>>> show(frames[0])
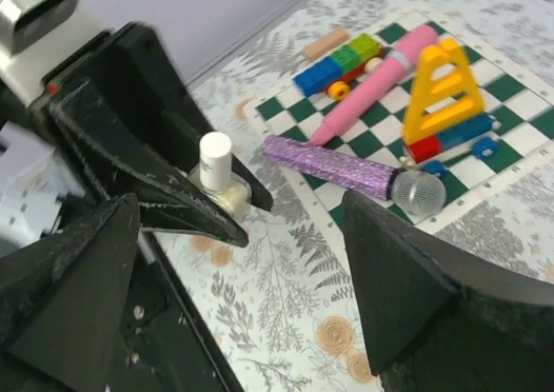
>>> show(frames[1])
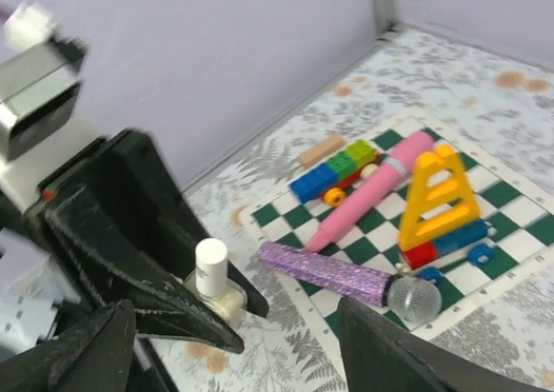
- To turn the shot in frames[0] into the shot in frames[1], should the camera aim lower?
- No.
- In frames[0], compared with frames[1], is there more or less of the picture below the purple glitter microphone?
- More.
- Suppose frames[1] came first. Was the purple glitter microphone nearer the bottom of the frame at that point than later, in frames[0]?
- Yes.
